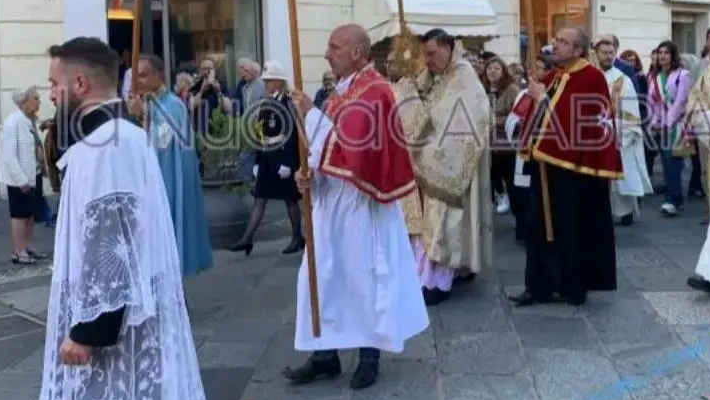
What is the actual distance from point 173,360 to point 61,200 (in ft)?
2.00

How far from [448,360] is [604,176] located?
1.86m

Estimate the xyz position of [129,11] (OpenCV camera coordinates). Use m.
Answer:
(-3.00, -2.51, 14.07)

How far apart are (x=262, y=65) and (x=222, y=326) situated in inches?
380

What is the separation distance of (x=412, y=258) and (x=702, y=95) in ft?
9.32

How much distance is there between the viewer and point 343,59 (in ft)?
17.2

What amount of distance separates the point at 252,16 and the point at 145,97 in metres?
9.65

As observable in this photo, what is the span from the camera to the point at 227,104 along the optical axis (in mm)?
12034

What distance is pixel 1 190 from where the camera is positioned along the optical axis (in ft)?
42.4

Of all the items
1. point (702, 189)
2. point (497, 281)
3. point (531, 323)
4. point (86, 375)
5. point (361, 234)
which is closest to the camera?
point (86, 375)

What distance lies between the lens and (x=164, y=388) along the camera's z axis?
10.9 feet

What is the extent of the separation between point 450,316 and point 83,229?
13.1 feet

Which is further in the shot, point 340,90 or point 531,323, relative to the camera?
point 531,323

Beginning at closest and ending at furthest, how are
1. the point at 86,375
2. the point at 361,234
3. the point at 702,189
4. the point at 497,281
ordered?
the point at 86,375
the point at 361,234
the point at 497,281
the point at 702,189

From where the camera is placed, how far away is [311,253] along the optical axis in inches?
203

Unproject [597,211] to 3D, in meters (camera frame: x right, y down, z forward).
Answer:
(1.62, 0.08, 6.94)

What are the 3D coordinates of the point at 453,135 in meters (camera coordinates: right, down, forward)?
(0.68, -0.44, 7.19)

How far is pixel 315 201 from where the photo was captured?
538cm

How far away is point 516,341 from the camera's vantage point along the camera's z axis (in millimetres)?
6111

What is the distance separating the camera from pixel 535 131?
687 cm

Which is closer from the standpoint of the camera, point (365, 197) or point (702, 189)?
point (365, 197)

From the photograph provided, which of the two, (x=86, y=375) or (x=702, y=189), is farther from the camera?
(x=702, y=189)

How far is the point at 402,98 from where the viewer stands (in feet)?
22.8
